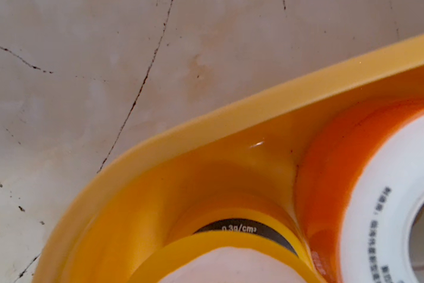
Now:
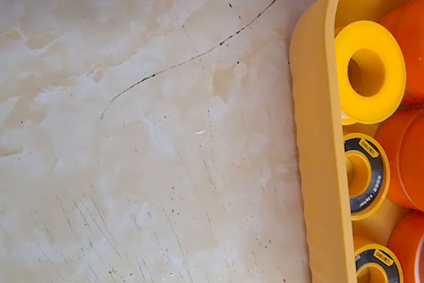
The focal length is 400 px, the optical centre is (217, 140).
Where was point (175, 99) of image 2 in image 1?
out of view
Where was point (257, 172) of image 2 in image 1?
out of view
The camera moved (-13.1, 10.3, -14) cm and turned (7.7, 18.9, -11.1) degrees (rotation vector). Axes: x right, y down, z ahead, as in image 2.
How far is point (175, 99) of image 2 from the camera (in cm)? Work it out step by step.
Match in image 1: out of view, so can't triangulate
Depth ≈ 24.3 cm
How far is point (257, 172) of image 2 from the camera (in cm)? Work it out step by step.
Match in image 1: out of view, so can't triangulate
Depth ≈ 26.0 cm
